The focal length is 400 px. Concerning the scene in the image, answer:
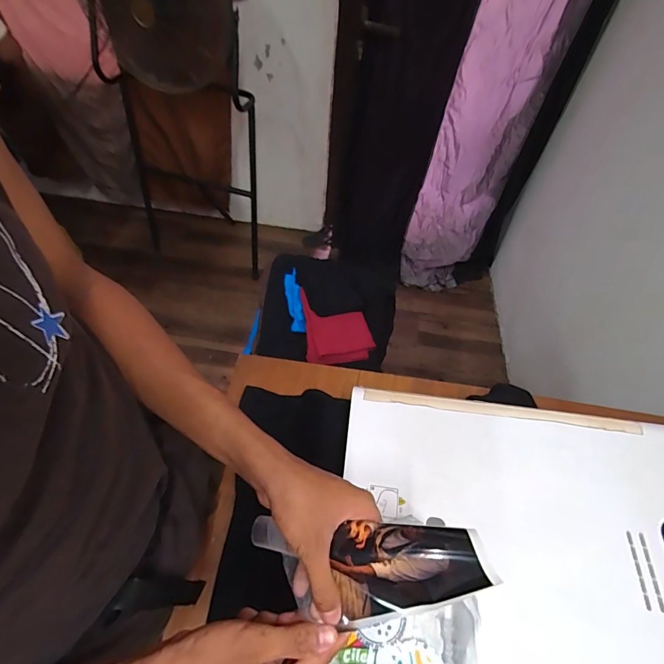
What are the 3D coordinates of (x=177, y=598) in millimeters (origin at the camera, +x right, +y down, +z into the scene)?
(-158, 273, 414)

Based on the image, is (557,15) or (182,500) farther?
(557,15)

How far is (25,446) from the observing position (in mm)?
216

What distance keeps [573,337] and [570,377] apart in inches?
8.81

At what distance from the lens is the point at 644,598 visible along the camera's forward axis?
46.7 cm

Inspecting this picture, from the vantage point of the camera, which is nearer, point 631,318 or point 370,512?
point 370,512

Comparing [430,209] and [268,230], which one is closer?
[430,209]

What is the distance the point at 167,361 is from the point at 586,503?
54.0cm

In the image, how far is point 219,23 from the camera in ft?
4.13

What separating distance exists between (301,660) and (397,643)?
15.8 cm

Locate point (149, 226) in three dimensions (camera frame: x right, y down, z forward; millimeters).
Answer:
(-950, -549, 2095)

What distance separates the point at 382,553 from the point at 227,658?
13.2cm

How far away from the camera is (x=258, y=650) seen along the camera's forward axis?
29.3 centimetres

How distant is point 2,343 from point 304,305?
943 millimetres

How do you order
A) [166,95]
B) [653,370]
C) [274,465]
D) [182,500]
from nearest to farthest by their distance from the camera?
[274,465] < [182,500] < [166,95] < [653,370]

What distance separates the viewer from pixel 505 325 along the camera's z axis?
2222mm

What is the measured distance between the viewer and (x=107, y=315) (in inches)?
14.43

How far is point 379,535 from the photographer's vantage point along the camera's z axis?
0.33 meters

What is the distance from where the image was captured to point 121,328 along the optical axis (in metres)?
0.37

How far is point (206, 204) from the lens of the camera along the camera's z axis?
200.8 cm

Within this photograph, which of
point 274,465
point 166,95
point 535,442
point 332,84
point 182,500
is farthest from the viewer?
point 332,84

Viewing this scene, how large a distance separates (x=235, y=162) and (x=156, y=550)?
1.68 meters

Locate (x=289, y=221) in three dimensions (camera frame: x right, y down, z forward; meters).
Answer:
(-0.233, -0.609, 2.223)
